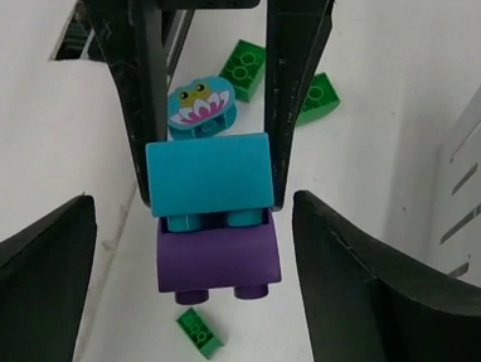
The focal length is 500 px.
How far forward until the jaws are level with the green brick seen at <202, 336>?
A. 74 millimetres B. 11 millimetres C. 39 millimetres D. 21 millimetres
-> C
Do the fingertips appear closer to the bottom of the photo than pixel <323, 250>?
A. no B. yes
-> A
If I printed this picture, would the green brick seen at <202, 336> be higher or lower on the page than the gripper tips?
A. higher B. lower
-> B
